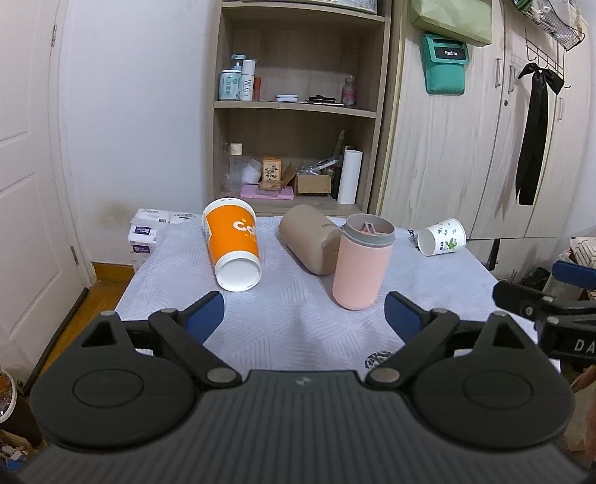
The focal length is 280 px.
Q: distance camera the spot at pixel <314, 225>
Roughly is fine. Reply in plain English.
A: From the viewpoint of this photo, the spot at pixel <314, 225> is 40 cm away.
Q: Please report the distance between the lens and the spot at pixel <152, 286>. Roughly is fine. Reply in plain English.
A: The spot at pixel <152, 286> has a depth from the camera of 34 cm.
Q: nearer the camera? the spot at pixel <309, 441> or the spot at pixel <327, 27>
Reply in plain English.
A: When the spot at pixel <309, 441> and the spot at pixel <327, 27> are compared by distance to the camera, the closer is the spot at pixel <309, 441>.
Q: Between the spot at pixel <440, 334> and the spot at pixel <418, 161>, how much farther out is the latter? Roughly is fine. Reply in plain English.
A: Subtracting the depth of the spot at pixel <440, 334> from that of the spot at pixel <418, 161> gives 66 cm.
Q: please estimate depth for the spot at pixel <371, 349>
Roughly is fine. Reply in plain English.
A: The scene depth at the spot at pixel <371, 349> is 28 cm.
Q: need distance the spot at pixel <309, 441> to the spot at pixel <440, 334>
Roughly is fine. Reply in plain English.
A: Straight-line distance, the spot at pixel <309, 441> to the spot at pixel <440, 334>: 6 cm.
